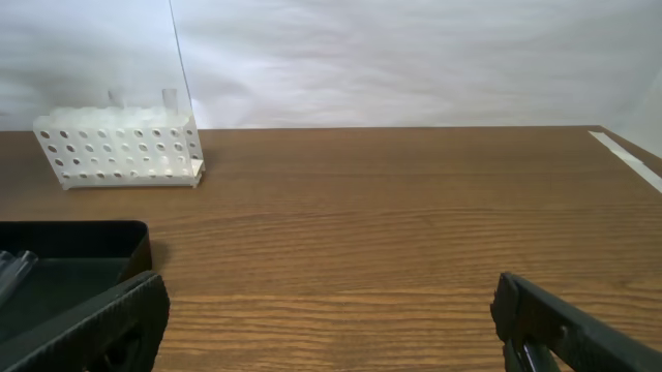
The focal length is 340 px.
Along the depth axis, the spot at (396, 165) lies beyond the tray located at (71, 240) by 18.3 centimeters.
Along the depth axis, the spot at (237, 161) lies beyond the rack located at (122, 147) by 9.3 centimeters.
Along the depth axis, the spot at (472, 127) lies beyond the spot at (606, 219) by 23.0 centimeters.
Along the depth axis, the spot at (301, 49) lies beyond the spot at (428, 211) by 13.5 centimeters.
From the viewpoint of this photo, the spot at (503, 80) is 59.2 centimeters away.
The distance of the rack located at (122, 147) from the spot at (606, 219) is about 60.4 centimeters.
